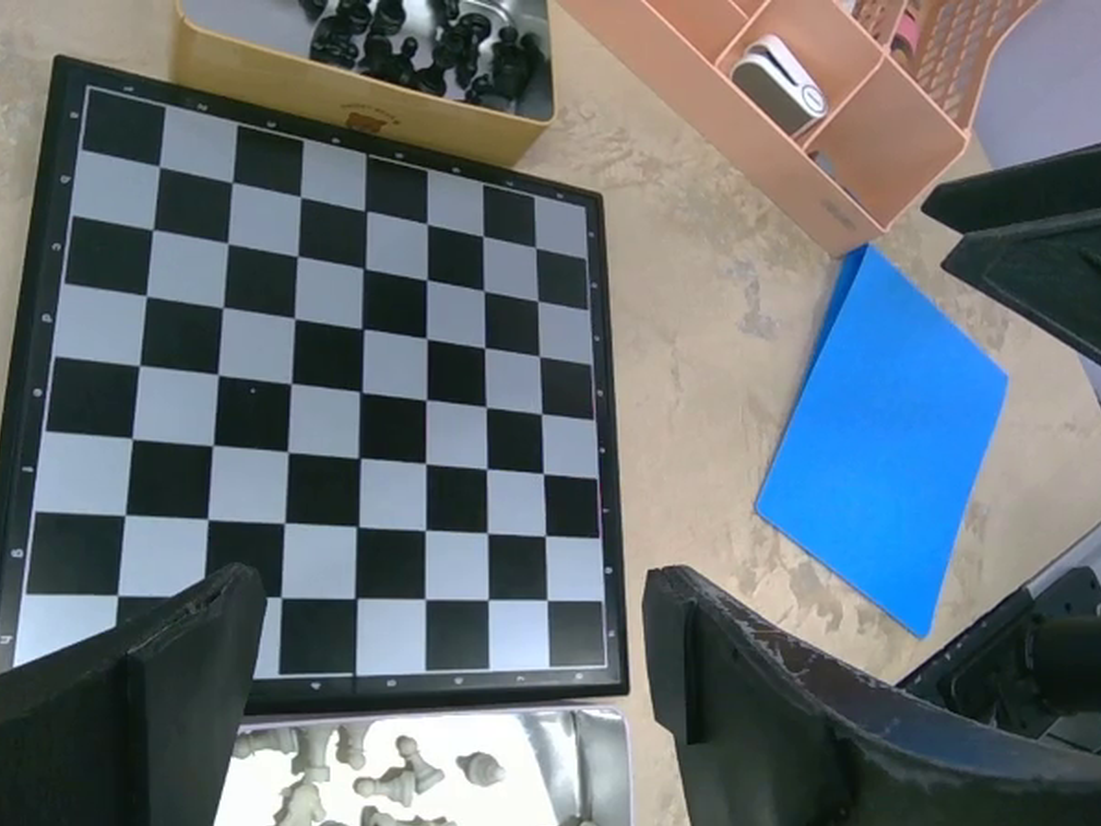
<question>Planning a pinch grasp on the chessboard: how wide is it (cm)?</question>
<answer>27.9 centimeters</answer>
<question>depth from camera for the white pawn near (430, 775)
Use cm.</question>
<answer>34.6 centimeters</answer>
